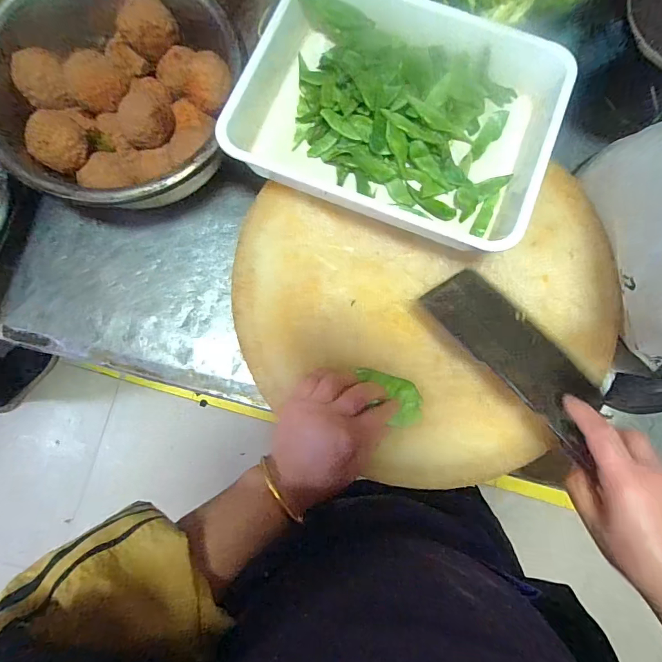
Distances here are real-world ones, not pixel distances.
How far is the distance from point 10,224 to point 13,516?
3.701 feet

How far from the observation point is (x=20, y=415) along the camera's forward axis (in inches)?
46.31

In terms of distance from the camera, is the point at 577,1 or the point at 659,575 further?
the point at 577,1

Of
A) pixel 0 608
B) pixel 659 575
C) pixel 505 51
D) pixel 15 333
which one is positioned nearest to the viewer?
pixel 0 608

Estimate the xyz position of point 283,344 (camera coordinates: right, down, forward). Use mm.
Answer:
(-50, 14, 430)

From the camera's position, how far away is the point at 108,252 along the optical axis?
0.497 metres

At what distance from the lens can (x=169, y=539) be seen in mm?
286

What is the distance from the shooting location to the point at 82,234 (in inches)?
19.66

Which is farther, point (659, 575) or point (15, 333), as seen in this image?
point (15, 333)

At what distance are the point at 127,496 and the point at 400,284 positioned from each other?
46.52 inches

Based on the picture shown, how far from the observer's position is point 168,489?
1246 mm

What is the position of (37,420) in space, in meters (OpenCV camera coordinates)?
(-0.866, 0.265, 1.197)

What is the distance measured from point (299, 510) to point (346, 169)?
34.0 centimetres

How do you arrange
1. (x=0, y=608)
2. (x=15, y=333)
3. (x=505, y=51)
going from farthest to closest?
(x=15, y=333) → (x=505, y=51) → (x=0, y=608)

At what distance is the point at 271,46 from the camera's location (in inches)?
17.00

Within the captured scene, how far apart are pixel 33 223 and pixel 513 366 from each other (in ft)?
1.883

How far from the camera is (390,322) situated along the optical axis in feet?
1.468

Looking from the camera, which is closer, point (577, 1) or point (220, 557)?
point (220, 557)

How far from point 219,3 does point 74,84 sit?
0.597 feet

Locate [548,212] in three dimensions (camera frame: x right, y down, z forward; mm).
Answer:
(241, -131, 450)

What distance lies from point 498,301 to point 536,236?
0.093 m

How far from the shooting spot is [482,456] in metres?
0.413

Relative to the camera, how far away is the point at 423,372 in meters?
0.433
